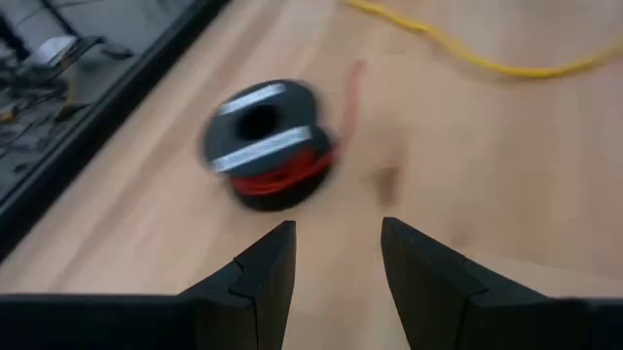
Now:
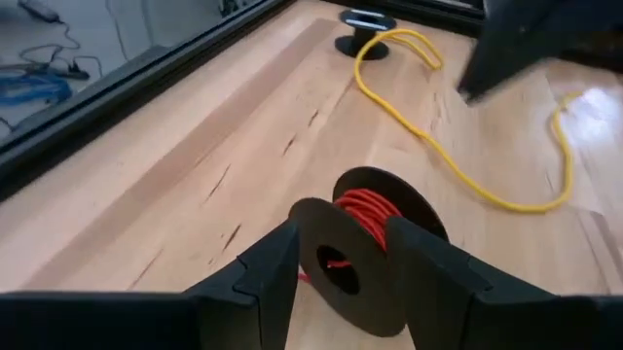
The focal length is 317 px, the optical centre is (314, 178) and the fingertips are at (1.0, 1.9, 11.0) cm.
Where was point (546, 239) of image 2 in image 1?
[595, 100]
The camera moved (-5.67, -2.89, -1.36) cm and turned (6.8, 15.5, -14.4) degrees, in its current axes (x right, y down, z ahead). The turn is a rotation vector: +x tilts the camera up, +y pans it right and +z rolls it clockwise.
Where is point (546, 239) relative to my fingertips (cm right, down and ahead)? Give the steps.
Same point in image 1: (595, 100)
Lens distortion: small
Corrected for the turn = (595, 100) rotated by (-6.8, -15.5, 14.4) degrees = (472, 198)
Shift in x = 472 - 546 = -74 px
Pixels from centre = 472 - 314 = 158 px
Depth = (focal length · move right - pixels from centre · move ahead) / shift = (317 · (-5.67) - 158 · (-1.36)) / (-74) = (-1797.39 - (-214.88)) / (-74) = -1582.51 / (-74) = 21.4 cm
Right of the camera ≈ 15.9 cm
Down from the camera ≈ 4.2 cm
From the fingertips = (right, down, depth) - fingertips = (15.9, 4.2, 21.4) - (1.0, 1.9, 11.0) = (14.9, 2.3, 10.4) cm
Would the fingertips close on that exact spot? no
